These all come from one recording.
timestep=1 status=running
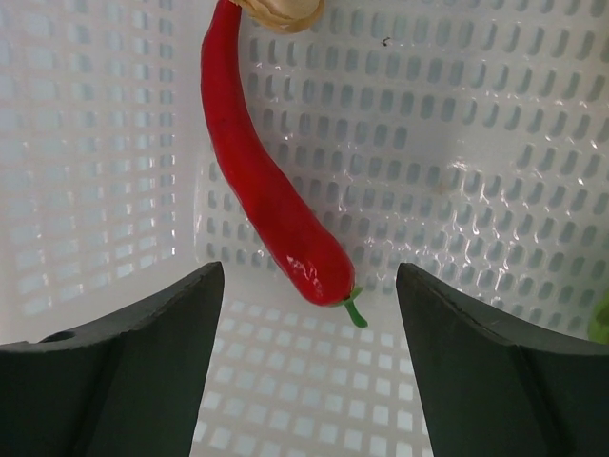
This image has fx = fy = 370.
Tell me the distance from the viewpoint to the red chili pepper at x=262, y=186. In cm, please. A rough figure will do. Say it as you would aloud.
eighteen centimetres

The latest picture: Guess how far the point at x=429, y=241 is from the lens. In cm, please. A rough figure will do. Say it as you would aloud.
twenty centimetres

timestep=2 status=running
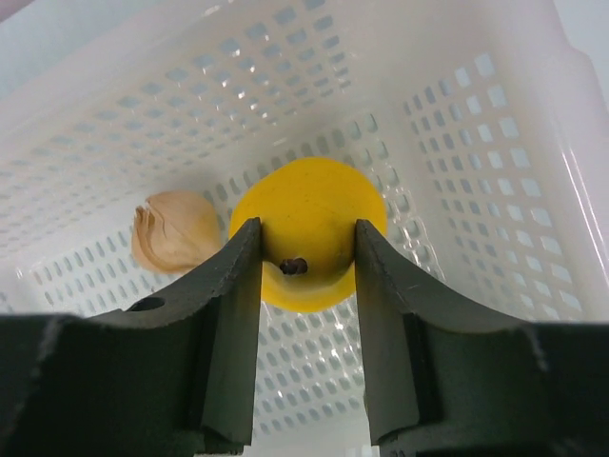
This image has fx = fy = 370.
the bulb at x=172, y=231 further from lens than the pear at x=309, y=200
yes

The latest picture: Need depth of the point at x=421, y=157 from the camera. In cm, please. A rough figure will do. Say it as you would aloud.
twenty centimetres

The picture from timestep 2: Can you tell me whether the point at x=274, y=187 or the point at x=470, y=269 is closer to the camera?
the point at x=274, y=187

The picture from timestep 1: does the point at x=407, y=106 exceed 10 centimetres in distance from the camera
yes

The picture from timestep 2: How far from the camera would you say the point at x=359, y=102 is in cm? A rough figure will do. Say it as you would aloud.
nineteen centimetres

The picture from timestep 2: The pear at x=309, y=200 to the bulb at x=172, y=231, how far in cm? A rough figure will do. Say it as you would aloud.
nine centimetres

